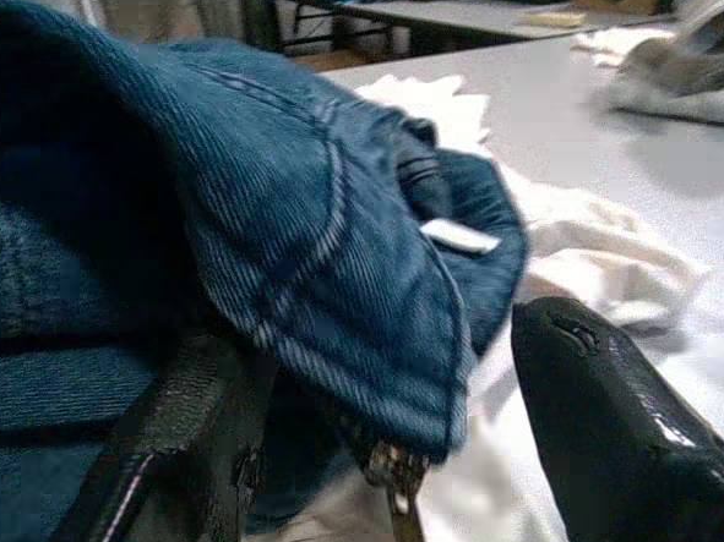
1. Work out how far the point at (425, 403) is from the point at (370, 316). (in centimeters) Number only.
1.8
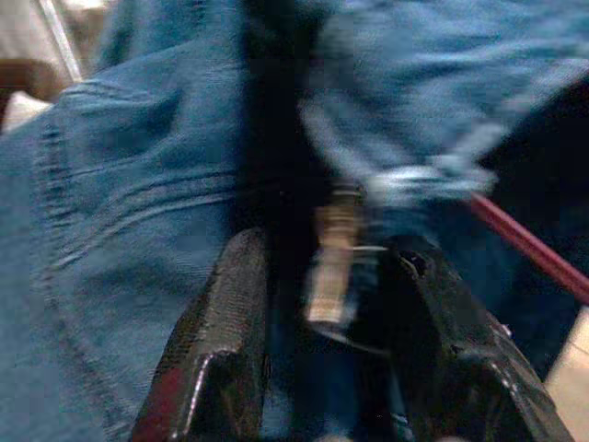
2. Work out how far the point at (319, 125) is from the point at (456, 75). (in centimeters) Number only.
2.9
